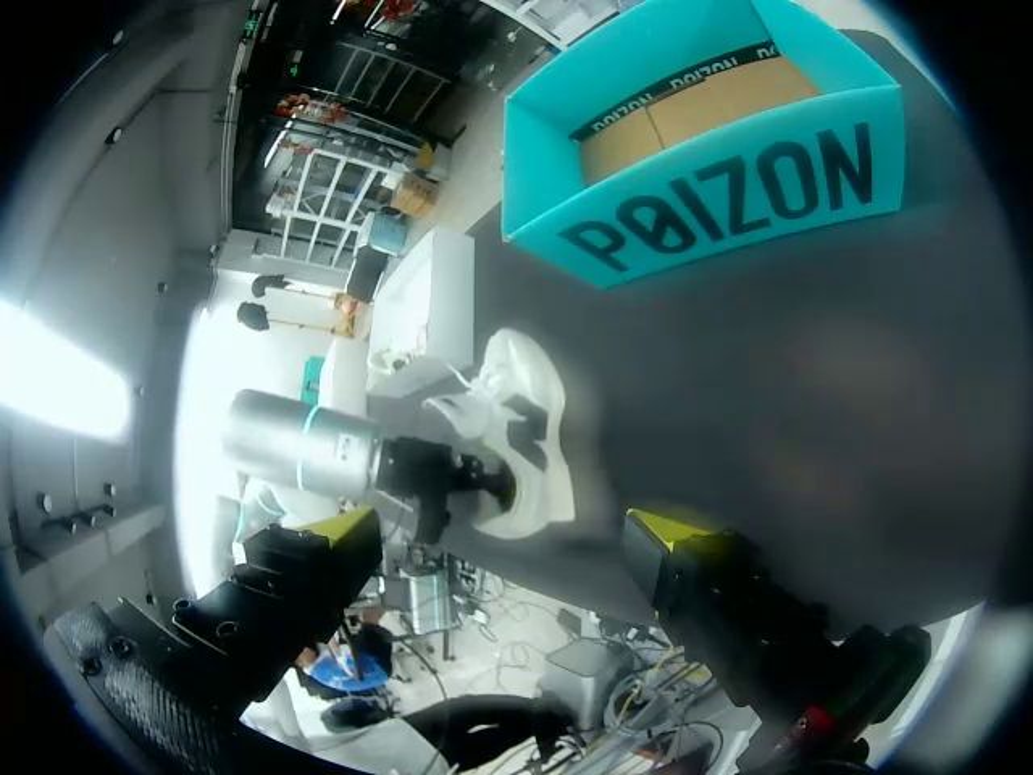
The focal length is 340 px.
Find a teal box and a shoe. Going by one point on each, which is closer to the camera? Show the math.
Teal box: at (715, 192), depth ~ 20.0 cm
Shoe: at (510, 404), depth ~ 43.0 cm
Comparison: 20.0 < 43.0
Answer: teal box
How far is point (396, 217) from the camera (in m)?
3.53
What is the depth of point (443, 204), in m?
2.79
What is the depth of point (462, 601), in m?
1.84
